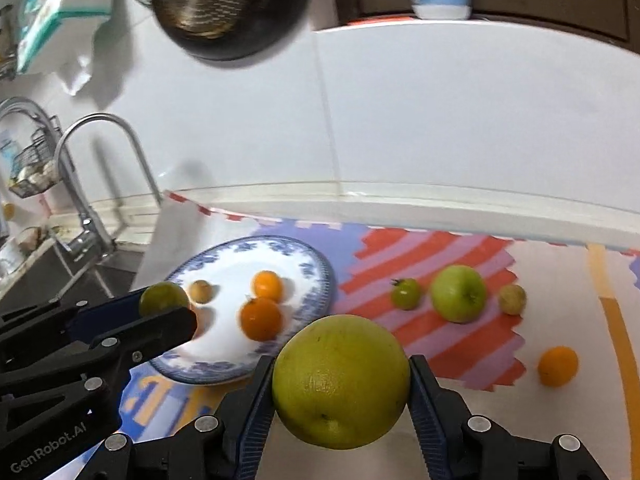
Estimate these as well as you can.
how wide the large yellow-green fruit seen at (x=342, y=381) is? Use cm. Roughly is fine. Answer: 5 centimetres
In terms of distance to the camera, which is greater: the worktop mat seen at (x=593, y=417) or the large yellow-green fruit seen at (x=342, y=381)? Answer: the worktop mat
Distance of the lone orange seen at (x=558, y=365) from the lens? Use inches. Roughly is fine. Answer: 8 inches
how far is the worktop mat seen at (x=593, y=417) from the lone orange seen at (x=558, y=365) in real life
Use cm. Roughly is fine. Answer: 6 centimetres
